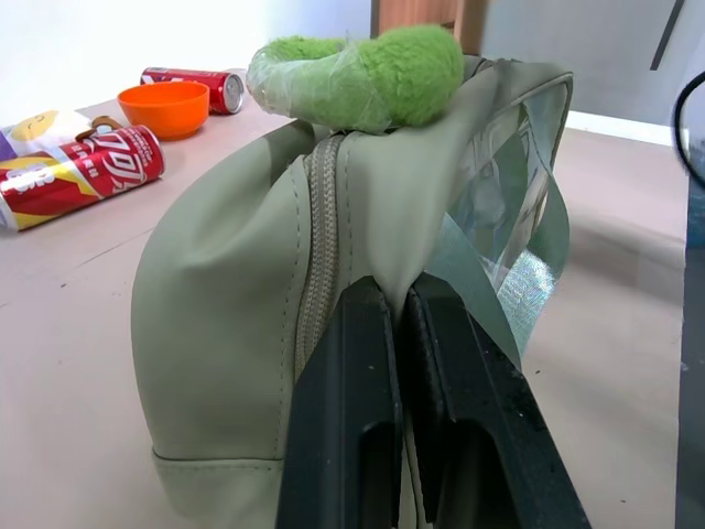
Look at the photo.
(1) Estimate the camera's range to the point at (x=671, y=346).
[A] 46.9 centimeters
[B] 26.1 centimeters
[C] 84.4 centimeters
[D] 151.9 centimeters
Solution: B
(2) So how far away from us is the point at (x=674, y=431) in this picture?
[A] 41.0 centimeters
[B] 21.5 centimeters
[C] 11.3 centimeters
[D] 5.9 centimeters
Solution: B
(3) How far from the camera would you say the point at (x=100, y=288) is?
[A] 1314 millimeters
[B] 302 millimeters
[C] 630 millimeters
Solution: B
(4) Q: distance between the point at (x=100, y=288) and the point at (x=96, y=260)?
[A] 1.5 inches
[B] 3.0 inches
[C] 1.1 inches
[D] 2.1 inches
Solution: A
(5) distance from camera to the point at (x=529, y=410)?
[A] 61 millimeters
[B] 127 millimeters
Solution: A
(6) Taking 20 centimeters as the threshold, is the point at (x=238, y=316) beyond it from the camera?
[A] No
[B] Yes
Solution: A
